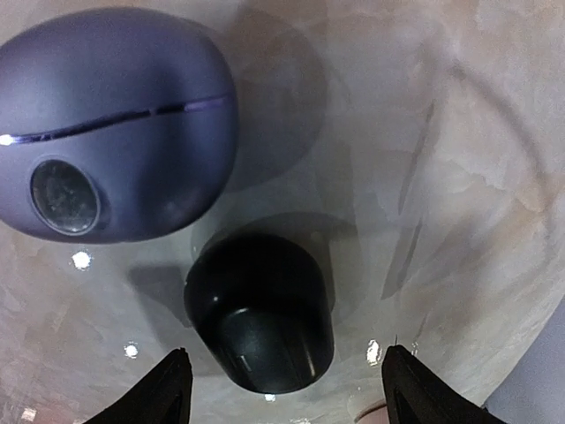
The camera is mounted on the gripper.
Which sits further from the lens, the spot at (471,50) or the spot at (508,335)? spot at (508,335)
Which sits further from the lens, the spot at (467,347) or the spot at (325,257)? spot at (467,347)
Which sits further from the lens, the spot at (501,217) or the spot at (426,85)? spot at (501,217)
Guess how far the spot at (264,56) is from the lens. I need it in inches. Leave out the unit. 2.4
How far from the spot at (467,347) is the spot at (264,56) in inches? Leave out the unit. 7.3
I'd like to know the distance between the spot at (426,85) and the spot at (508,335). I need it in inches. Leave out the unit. 7.2
